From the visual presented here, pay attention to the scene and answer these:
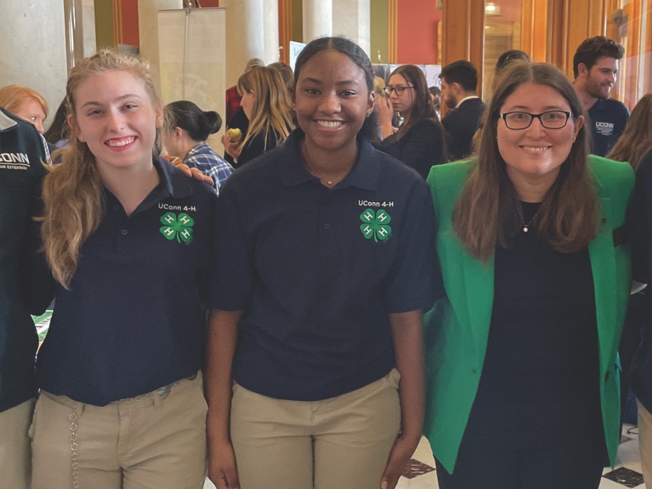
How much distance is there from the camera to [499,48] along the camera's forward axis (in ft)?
16.8

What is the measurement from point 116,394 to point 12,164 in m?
0.54

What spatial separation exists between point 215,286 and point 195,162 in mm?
2021

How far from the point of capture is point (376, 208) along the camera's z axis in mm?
1821

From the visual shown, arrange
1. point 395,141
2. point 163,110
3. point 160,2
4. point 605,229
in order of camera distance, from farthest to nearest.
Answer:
point 160,2
point 395,141
point 163,110
point 605,229

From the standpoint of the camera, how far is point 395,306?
185cm

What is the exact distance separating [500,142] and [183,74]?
6.22 m

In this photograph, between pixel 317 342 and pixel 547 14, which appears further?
pixel 547 14

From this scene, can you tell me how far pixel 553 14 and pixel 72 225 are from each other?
13.4 feet

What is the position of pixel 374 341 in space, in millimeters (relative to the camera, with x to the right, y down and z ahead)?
(108, 214, 1865)

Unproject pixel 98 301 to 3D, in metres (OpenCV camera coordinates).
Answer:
(-0.47, 0.12, 1.83)

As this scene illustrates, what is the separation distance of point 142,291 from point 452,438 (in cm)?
73

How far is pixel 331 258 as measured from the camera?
1.81 m

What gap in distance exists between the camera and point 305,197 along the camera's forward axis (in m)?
1.82

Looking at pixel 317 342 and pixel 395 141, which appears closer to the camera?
pixel 317 342

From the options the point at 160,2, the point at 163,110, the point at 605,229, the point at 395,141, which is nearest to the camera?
the point at 605,229

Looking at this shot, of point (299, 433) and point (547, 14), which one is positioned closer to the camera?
point (299, 433)

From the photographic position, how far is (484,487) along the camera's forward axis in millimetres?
1801

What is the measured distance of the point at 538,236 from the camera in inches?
69.1

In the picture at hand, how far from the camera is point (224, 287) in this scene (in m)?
1.84

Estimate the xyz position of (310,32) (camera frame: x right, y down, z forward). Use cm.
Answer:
(-23, -330, 1325)

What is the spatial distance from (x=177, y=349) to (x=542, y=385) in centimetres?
79

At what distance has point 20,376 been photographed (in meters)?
1.91
